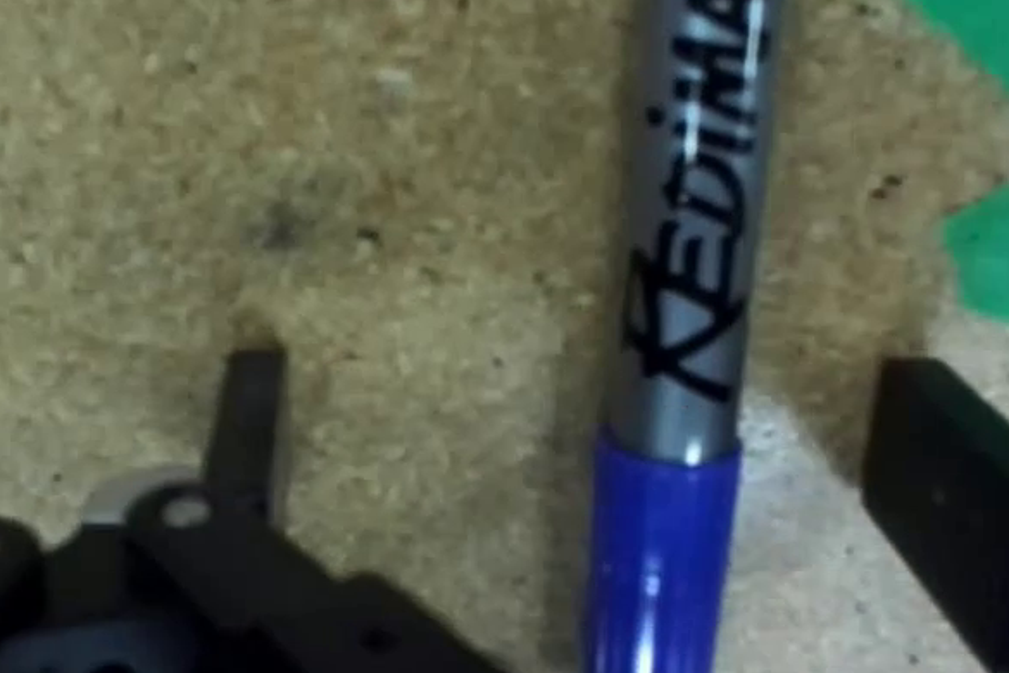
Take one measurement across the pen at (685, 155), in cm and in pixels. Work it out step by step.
Actual size ≈ 1.4 cm
Edges: (628, 150), (765, 164)
Size in the image = √((765 - 628)² + (164 - 150)²) = 138 px
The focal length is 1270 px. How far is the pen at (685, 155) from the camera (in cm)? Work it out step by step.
Depth = focal length · actual size / size in the image = 1270 · 1.4 / 138 = 12.9 cm
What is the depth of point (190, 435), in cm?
15.8
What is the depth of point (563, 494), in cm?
16.1
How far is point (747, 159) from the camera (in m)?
0.13
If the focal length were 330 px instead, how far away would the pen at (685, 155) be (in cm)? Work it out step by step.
Depth = focal length · actual size / size in the image = 330 · 1.4 / 138 = 3.3 cm
